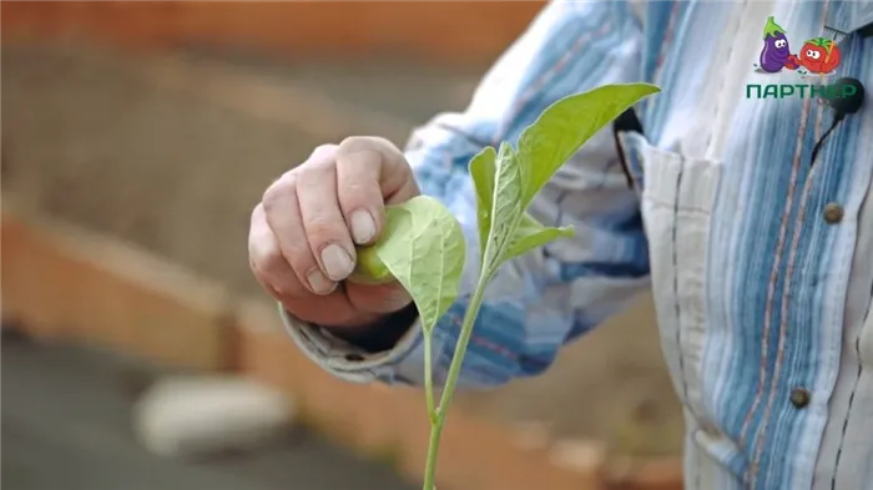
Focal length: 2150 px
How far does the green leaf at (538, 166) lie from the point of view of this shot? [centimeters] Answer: 99.6 cm.
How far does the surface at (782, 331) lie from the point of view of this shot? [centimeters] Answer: 118.7 cm.
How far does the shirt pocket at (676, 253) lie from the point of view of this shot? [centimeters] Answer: 122.1 cm.
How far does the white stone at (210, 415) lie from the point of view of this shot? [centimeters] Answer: 282.3 cm.
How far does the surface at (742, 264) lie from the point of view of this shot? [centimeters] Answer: 119.4 cm.
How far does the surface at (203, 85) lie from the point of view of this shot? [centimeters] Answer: 364.0 cm.
